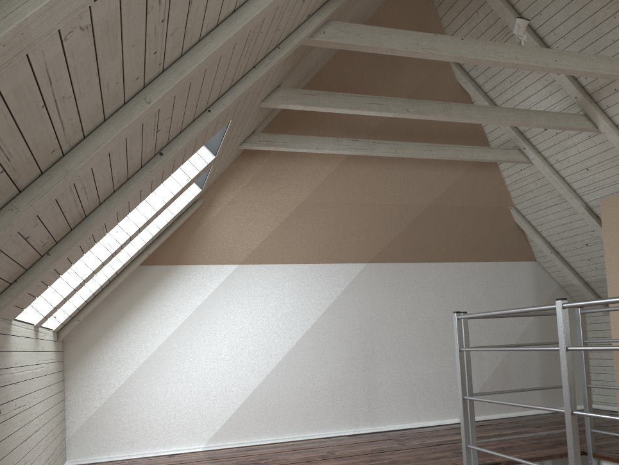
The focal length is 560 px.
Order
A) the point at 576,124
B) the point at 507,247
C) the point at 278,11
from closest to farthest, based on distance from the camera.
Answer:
the point at 278,11 < the point at 576,124 < the point at 507,247

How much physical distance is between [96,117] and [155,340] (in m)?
2.79

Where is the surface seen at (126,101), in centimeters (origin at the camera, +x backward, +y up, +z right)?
(-135, 30, -42)

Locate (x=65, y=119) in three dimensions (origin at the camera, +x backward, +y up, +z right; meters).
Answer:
(-1.15, 0.22, -0.48)

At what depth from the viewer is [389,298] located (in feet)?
14.4

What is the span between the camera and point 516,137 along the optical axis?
13.0 feet

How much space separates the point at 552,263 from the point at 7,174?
4482 mm

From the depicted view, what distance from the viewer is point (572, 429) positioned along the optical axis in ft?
6.93

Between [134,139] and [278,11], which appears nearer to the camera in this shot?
[134,139]

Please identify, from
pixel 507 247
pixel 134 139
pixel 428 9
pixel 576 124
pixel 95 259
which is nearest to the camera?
pixel 134 139

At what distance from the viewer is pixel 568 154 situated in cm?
381

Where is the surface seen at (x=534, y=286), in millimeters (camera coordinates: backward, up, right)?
(-4819, -461, 1938)

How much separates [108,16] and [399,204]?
3420 millimetres

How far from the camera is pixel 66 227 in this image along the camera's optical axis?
1753 millimetres

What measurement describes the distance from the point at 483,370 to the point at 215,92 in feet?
11.4

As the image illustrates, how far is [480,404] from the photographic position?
4449 mm

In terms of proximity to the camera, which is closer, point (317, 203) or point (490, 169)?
point (317, 203)

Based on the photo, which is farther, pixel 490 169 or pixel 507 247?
pixel 507 247

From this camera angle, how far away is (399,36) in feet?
7.96

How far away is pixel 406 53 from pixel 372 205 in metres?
1.82

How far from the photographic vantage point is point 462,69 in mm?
3897

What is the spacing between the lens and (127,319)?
12.5 feet

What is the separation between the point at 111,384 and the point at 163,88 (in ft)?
9.29
